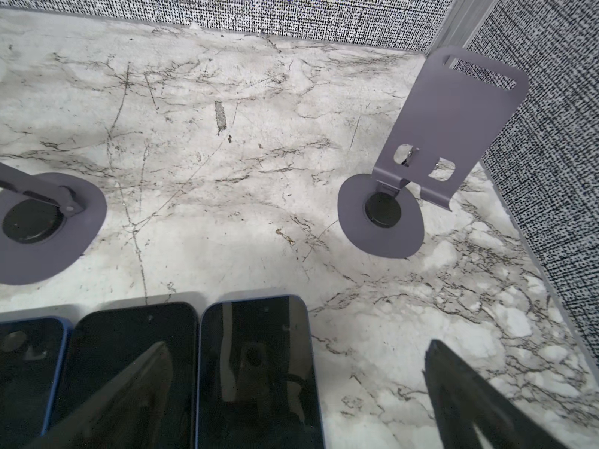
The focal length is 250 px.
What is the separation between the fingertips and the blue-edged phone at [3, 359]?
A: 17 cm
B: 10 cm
A

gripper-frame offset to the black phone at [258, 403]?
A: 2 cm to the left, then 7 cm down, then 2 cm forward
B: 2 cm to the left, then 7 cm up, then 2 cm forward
A

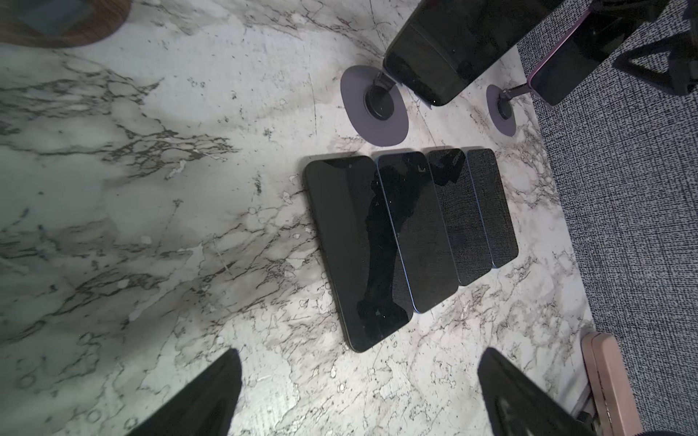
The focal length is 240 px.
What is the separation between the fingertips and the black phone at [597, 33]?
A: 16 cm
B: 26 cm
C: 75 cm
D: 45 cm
D

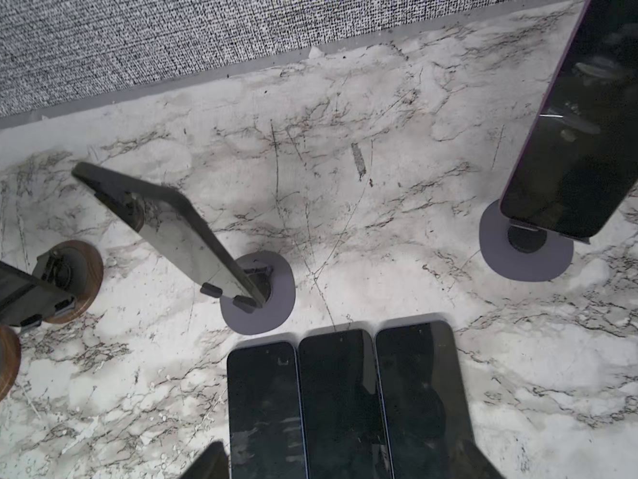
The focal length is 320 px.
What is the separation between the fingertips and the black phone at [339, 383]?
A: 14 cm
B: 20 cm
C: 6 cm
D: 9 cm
B

